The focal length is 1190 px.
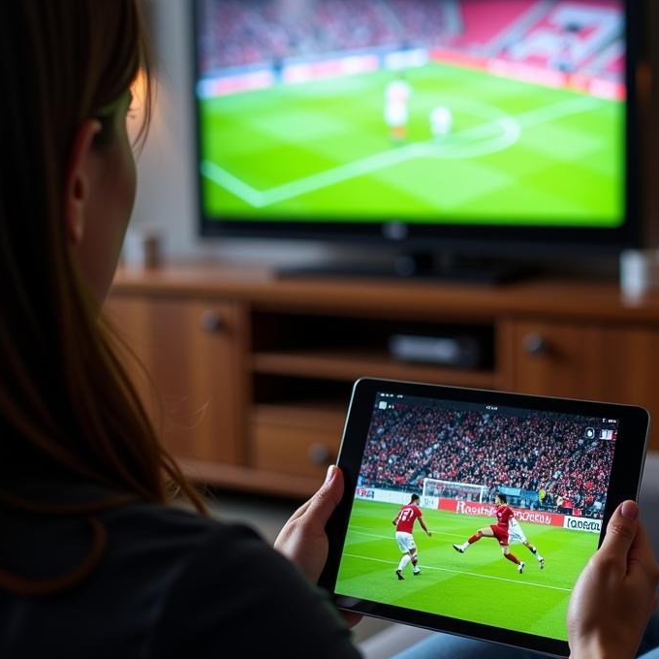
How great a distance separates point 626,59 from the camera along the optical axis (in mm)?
3071

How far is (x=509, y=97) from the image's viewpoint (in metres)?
3.29

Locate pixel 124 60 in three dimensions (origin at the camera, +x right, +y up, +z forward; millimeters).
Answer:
(-124, 163, 722)

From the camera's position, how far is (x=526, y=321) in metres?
3.06

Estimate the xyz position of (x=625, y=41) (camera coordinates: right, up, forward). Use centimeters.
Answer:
(78, 76, 306)

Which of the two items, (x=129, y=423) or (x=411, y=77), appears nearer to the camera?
(x=129, y=423)

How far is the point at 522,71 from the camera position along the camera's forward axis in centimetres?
325

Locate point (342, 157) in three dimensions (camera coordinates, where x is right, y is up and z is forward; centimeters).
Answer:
(4, 52, 360)

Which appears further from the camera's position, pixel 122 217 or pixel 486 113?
pixel 486 113

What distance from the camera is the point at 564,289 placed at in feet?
10.4

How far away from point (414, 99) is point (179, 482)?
2.70 metres

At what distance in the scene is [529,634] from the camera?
3.06 feet

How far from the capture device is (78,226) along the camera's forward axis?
2.36 feet

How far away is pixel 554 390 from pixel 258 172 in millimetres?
1270

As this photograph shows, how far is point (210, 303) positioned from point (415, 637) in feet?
6.84

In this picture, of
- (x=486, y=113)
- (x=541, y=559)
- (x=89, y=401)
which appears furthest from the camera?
(x=486, y=113)

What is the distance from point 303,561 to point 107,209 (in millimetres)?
399

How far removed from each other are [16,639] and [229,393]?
9.79ft

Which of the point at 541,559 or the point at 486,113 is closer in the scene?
the point at 541,559

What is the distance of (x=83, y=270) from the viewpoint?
2.48 feet

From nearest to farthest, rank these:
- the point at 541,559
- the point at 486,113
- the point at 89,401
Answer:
the point at 89,401 → the point at 541,559 → the point at 486,113

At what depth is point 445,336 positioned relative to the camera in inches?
130

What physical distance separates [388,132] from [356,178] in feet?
0.60
